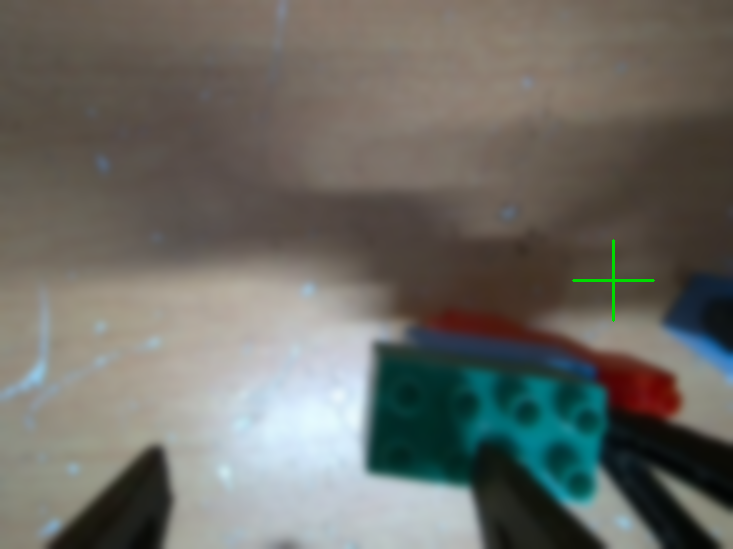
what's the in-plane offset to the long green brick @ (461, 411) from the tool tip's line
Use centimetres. Approximately 4 cm right and 1 cm up.
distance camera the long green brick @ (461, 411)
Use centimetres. It's roughly 9 cm from the lens.
